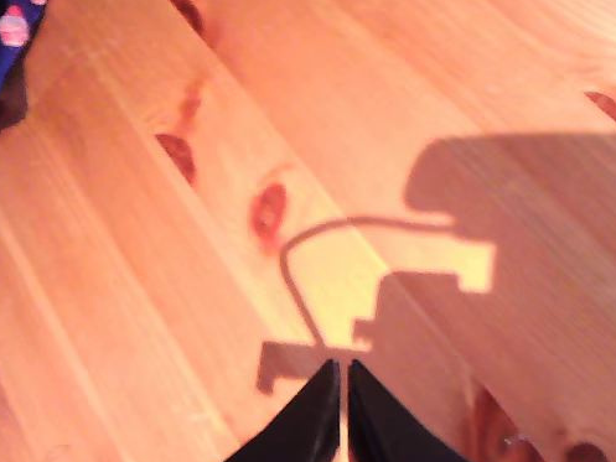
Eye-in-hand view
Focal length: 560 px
1. The surface at x=278, y=280 is how far from the camera? (in cm)
around 23.4 centimeters
2. What is the distance between the camera and the surface at x=227, y=180? (in cm)
around 25.3 centimeters
3. camera to the surface at x=533, y=180 distance pls
(in cm)
around 20.1 centimeters
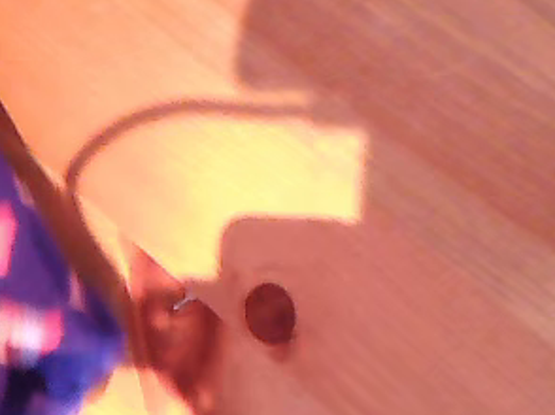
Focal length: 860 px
4. The surface at x=406, y=202 is how far from the camera? (in cm)
around 21.3 centimeters
5. What is the distance between the camera and the surface at x=459, y=295? (in cm)
around 20.9 centimeters
6. camera to the surface at x=367, y=61 distance pls
(in cm)
around 21.7 centimeters
